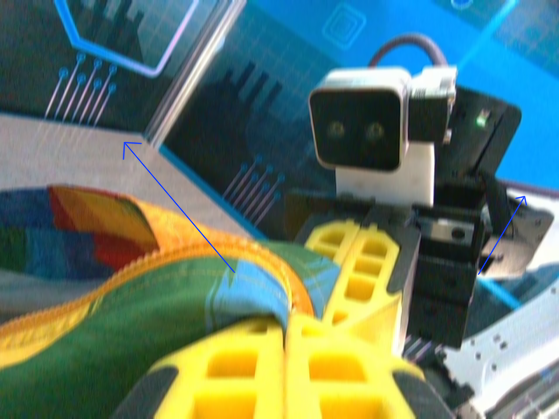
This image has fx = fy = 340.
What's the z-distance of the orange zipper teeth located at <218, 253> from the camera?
9.0 cm
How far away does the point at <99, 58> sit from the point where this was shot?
66.6 cm
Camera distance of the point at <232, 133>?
85.6 cm
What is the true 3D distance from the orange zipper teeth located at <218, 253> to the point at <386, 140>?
9.9 cm
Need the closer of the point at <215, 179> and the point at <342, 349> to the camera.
the point at <342, 349>
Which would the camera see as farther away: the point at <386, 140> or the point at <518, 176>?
the point at <518, 176>
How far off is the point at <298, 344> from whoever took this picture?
7.3 cm
